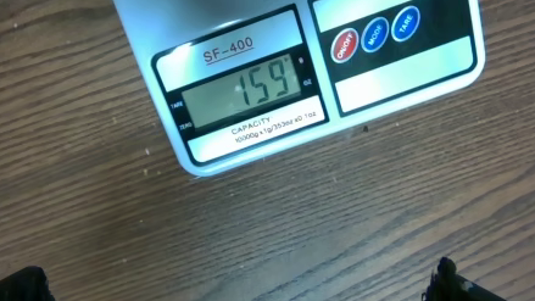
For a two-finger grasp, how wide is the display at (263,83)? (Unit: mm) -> 18 millimetres
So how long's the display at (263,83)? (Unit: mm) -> 52 millimetres
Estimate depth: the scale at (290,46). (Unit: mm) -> 177 millimetres
